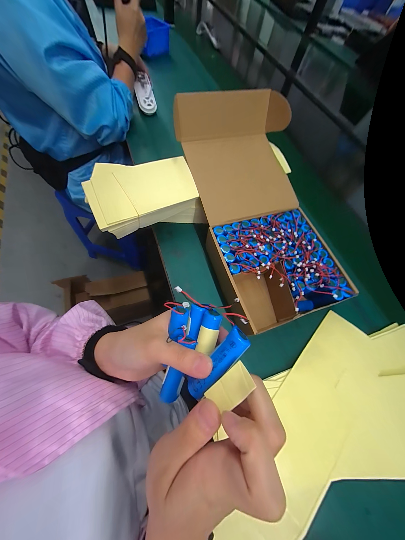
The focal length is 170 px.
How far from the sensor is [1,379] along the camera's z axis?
14.3 cm

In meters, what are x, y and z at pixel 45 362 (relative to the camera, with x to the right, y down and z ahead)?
(-0.153, 0.091, 0.169)

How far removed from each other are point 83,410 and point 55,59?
0.60 metres

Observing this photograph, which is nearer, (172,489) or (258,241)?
(172,489)

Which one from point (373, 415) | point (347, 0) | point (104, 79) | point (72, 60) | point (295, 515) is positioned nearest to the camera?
point (295, 515)

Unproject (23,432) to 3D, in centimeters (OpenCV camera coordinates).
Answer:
(-13.9, 12.7, 13.5)

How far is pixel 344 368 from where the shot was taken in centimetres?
29.3

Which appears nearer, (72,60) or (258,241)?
(258,241)

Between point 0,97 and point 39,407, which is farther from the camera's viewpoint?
point 0,97

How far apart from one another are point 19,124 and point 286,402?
2.970 feet

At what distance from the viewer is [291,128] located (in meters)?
1.08

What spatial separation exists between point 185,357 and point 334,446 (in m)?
0.28

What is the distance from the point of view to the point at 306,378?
0.28 m

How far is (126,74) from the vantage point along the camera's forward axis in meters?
0.48

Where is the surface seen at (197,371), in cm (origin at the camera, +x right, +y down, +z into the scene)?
(-0.4, 8.2, 14.1)

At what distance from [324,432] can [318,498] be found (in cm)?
6.9

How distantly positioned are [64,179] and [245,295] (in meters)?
0.74

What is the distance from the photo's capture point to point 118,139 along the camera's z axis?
1.619 feet

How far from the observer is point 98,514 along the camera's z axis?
145mm

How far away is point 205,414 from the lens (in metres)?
0.12

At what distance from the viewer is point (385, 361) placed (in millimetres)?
301

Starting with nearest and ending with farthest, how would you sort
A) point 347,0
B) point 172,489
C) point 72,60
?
point 172,489 < point 72,60 < point 347,0

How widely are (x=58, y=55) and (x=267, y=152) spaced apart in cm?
46.4
